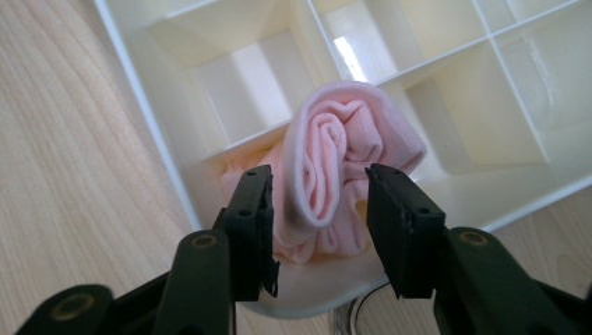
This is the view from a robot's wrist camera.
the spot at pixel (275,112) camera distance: 17 centimetres
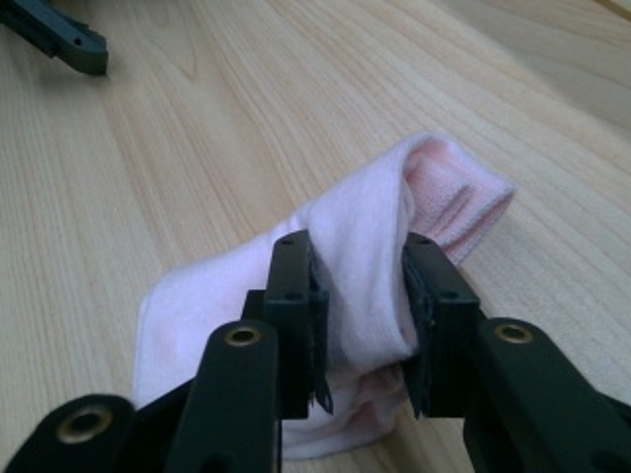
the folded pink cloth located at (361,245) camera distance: 8 centimetres
